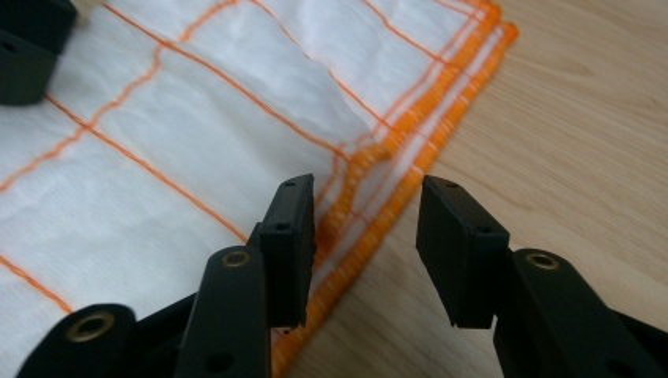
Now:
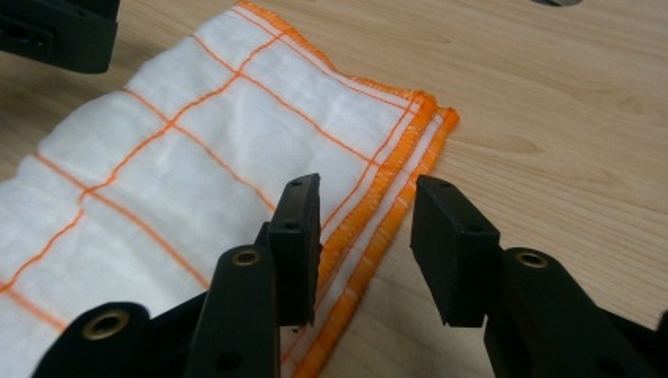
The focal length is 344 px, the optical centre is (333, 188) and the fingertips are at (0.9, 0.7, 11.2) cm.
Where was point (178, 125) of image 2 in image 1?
out of view
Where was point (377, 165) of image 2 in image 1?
[442, 62]
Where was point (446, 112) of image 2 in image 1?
[507, 27]
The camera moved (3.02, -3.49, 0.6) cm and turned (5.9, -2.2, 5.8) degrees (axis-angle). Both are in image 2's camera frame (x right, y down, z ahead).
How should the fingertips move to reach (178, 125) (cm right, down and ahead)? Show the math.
In image 1: out of view, so can't triangulate
Depth ≈ 14.5 cm
Right of the camera = (x − centre x) × depth / focal length = (178 − 333) × 14.5 / 344 = -6.5 cm
Down from the camera = (y − centre y) × depth / focal length = (125 − 188) × 14.5 / 344 = -2.7 cm
Offset = (right, down, depth) − fingertips = (-6.5, -2.7, 14.5) − (0.9, 0.7, 11.2) = (-7.4, -3.4, 3.3) cm
Between the fingers? no
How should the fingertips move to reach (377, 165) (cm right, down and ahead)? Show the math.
In image 1: (442, 62)
Lens distortion: small
Without the rotation = (442, 62) rotated by (-5.9, 2.2, -5.8) degrees = (441, 89)
Shift in y = 89 − 165 = -76 px
Pixels from centre = 89 − 188 = -99 px
Depth = (focal length × move down − pixels from centre × move ahead) / shift = (344 × (-3.49) − (-99) × 0.6) / (-76) = (-1200.56 − (-59.4)) / (-76) = -1141.16 / (-76) = 15.0 cm
Right of the camera = (x − centre x) × depth / focal length = (377 − 333) × 15.0 / 344 = 1.9 cm
Down from the camera = (y − centre y) × depth / focal length = (165 − 188) × 15.0 / 344 = -1.0 cm
Offset = (right, down, depth) − fingertips = (1.9, -1.0, 15.0) − (0.9, 0.7, 11.2) = (1.0, -1.7, 3.8) cm
Between the fingers? no
